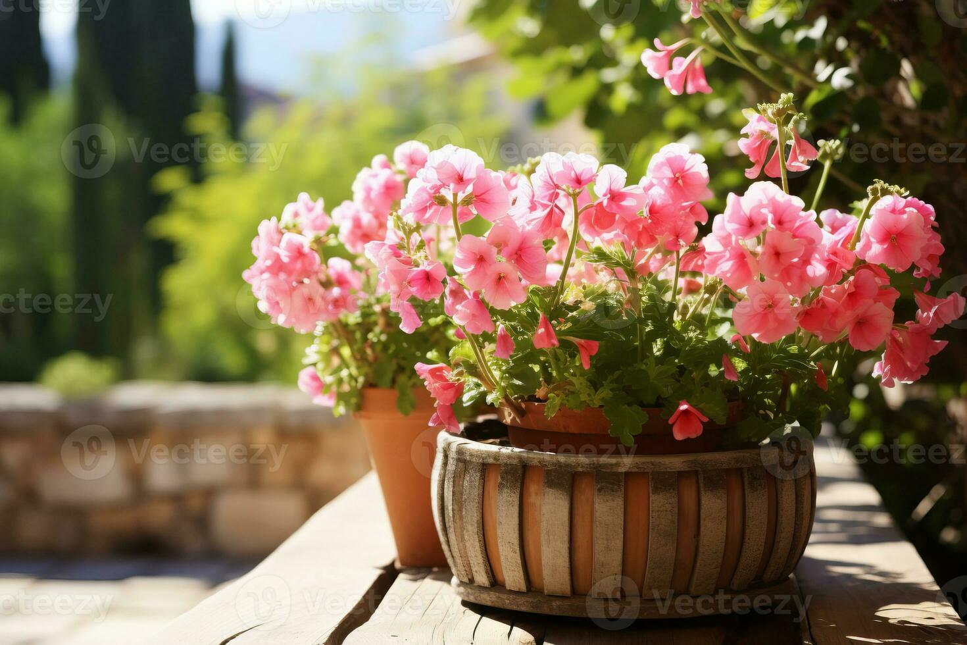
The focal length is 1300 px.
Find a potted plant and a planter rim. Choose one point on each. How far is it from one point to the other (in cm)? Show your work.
Potted plant: pixel (360, 335), depth ≈ 119.1 cm
Planter rim: pixel (614, 461), depth ≈ 96.5 cm
Gap across the image ≈ 22.8 cm
Depth gap = 119.1 - 96.5 = 22.6 cm
Distance = √(gap across the image² + depth gap²) = √(22.8² + 22.6²) = 32.1 cm
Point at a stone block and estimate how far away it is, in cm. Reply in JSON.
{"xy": [255, 519], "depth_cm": 348.5}
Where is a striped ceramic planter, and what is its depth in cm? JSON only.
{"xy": [618, 525], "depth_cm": 96.3}
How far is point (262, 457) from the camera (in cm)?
352.4
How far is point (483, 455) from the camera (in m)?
1.002
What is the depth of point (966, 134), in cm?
137.3
